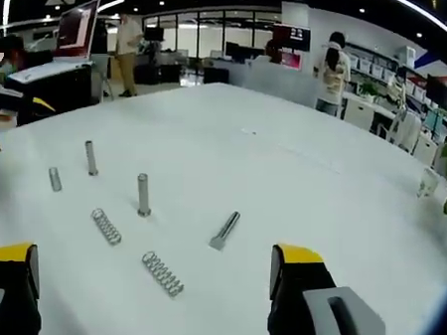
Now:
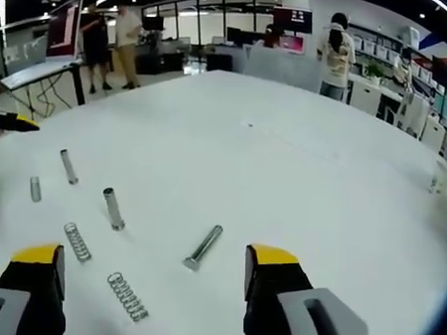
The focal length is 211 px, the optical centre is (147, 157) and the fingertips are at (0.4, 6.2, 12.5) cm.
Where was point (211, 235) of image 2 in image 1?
[231, 220]
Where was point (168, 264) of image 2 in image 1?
[196, 245]
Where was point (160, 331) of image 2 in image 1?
[193, 303]
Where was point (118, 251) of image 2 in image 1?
[148, 234]
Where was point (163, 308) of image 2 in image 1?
[195, 282]
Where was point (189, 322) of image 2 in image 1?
[219, 293]
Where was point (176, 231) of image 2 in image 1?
[199, 217]
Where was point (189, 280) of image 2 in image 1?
[214, 258]
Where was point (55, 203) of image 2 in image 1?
[76, 192]
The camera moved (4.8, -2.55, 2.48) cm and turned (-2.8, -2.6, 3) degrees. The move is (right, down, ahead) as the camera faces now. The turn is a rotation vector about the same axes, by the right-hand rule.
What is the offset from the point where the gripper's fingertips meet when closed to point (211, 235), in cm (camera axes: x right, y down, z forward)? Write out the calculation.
Same point in image 1: (231, 220)
Lens distortion: too large to triangulate
Depth by eye: about 21.4 cm
Right of the camera: about 7.1 cm
Down from the camera: about 8.6 cm
From the fingertips = (right, down, depth) - fingertips = (7.1, 8.6, 21.4) - (0.4, 6.2, 12.5) = (6.7, 2.4, 8.9) cm
Between the fingers? no
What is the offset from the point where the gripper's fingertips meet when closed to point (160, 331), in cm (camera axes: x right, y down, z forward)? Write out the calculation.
Same point in image 1: (193, 303)
Lens distortion: too large to triangulate
Depth by eye: about 13.5 cm
Right of the camera: about 1.1 cm
Down from the camera: about 14.9 cm
From the fingertips = (right, down, depth) - fingertips = (1.1, 14.9, 13.5) - (0.4, 6.2, 12.5) = (0.7, 8.7, 1.0) cm
Between the fingers? no
